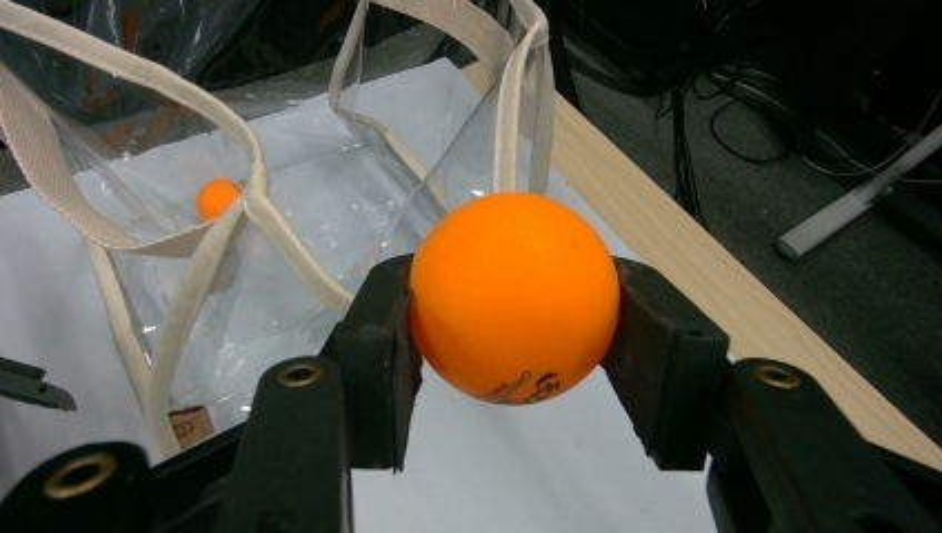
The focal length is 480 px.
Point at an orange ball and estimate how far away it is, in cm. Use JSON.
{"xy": [221, 192], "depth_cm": 34.6}
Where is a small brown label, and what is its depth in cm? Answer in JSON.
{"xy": [192, 423], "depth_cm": 25.6}
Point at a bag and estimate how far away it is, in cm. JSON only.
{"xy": [358, 143], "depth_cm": 43.1}
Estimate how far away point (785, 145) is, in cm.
150.0
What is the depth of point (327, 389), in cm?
6.4
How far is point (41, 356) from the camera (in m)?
0.304
